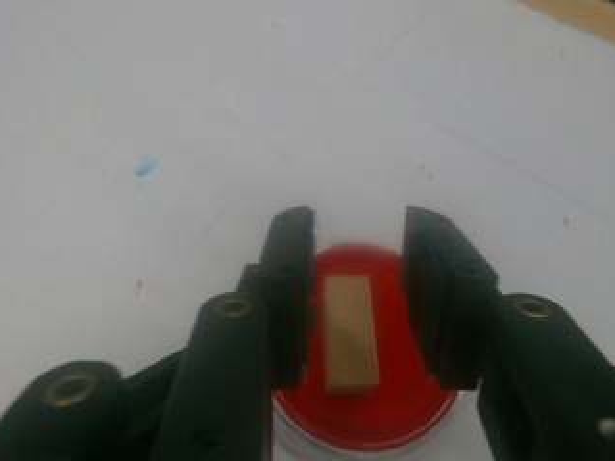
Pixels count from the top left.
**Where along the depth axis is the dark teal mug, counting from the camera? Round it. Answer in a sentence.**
This image doesn't seem to have a dark teal mug in it.

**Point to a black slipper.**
I'd need a view that shows the black slipper, and this one doesn't.

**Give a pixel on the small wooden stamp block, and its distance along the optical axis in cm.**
(x=348, y=331), 13 centimetres

